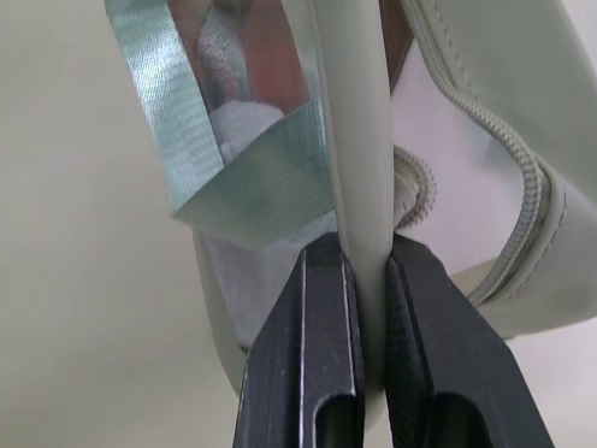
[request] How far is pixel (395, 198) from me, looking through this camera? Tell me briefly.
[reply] About 88 millimetres from the camera.
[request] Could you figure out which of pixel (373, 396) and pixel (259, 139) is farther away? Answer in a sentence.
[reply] Pixel (259, 139), it's more distant.
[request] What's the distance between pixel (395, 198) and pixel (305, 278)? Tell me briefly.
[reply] Somewhere around 27 millimetres.
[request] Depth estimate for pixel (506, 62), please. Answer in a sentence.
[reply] It's roughly 105 millimetres from the lens.
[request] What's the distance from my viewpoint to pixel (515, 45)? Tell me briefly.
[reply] Depth: 107 millimetres.
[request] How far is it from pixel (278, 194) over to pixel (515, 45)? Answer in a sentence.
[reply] My estimate is 66 millimetres.
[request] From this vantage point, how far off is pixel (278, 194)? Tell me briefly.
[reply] Approximately 115 millimetres.
